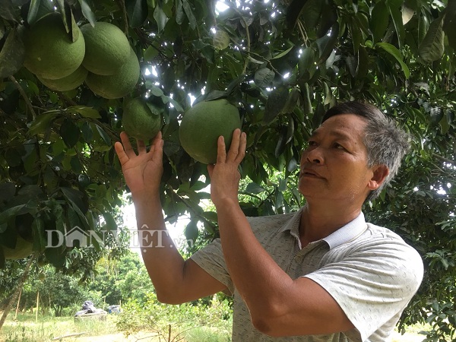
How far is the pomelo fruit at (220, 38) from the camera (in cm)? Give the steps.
Edge pixels: (221, 29), (221, 50)
True size ≈ 6.0 cm
Apparent size = 50 − 29 = 21 px
Focal length ≈ 480 px
Depth = focal length × true size ÷ apparent size = 480 × 6.0 ÷ 21 = 137.1 cm
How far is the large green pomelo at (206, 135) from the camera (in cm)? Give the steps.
Edge pixels: (209, 100), (209, 164)
True size ≈ 16.5 cm
Apparent size = 164 − 100 = 64 px
Depth = focal length × true size ÷ apparent size = 480 × 16.5 ÷ 64 = 123.8 cm
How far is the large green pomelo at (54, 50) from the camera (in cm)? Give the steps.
Edge pixels: (54, 12), (54, 80)
True size ≈ 14.8 cm
Apparent size = 80 − 12 = 68 px
Depth = focal length × true size ÷ apparent size = 480 × 14.8 ÷ 68 = 104.5 cm
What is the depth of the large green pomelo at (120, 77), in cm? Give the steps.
Edge pixels: (88, 87), (138, 60)
True size ≈ 15.1 cm
Apparent size = √((138 − 88)² + (87 − 60)²) = 57 px
Depth = focal length × true size ÷ apparent size = 480 × 15.1 ÷ 57 = 127.2 cm
